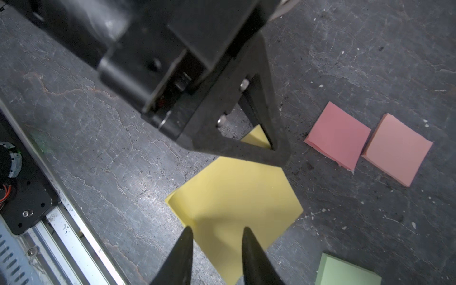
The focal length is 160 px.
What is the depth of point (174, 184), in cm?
24.7
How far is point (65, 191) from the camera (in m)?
0.248
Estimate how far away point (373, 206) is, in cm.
24.3
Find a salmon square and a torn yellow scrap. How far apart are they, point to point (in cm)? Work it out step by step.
Salmon square: at (338, 135), depth: about 25.1 cm
Torn yellow scrap: at (239, 194), depth: about 10.7 cm
Difference across the image: about 17.8 cm
Depth difference = 25.1 - 10.7 = 14.4 cm
Distance = sqrt(difference across the image^2 + depth difference^2) = sqrt(17.8^2 + 14.4^2) = 22.9 cm
